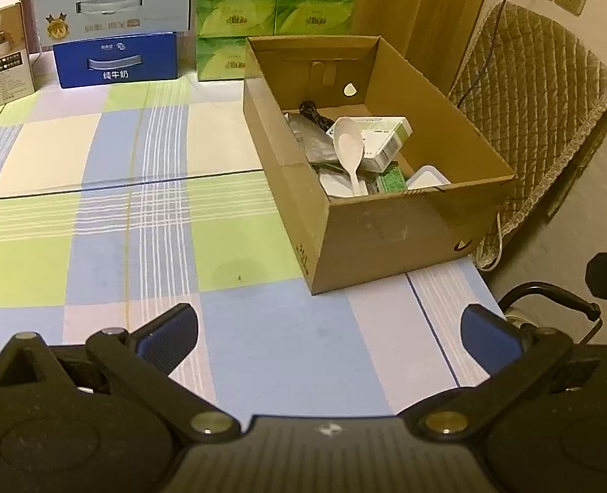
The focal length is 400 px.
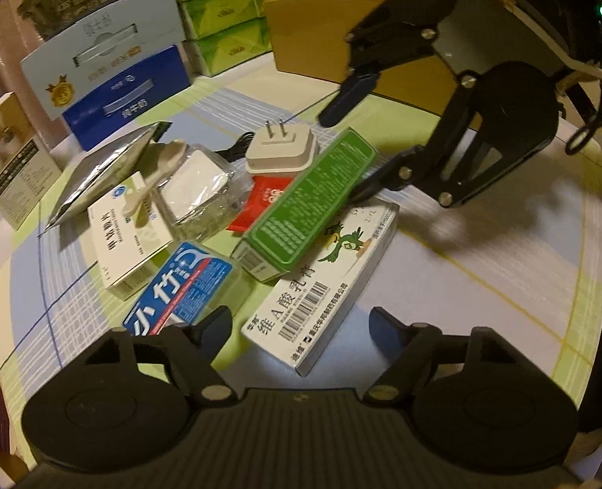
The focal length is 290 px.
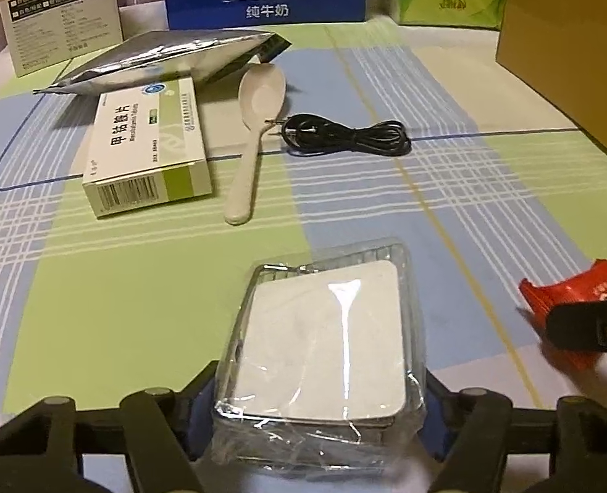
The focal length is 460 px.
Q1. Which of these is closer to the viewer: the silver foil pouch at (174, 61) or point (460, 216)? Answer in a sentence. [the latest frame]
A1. Point (460, 216) is closer to the camera.

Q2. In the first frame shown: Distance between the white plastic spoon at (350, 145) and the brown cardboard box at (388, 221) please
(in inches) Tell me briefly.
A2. Close to 5.2 inches.

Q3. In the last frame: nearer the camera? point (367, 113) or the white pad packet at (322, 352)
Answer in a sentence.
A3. Pretty sure it's the white pad packet at (322, 352).

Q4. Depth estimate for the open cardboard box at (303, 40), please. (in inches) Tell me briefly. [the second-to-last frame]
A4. Maybe 13.1 inches.

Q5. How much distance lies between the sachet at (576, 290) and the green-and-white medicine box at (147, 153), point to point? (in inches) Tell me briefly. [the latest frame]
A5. Straight line: 9.0 inches.

